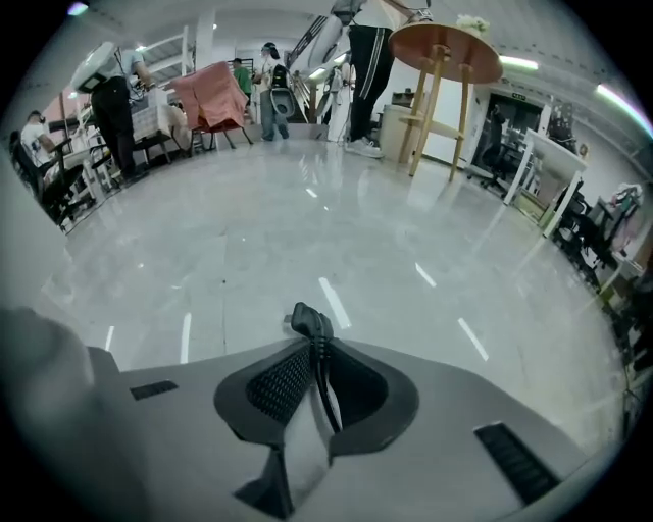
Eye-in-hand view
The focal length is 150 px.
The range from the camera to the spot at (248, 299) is 5.5 in.
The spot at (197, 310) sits 4.8 in from the camera.
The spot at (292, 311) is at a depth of 5.3 in.
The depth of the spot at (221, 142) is 58.8 in.
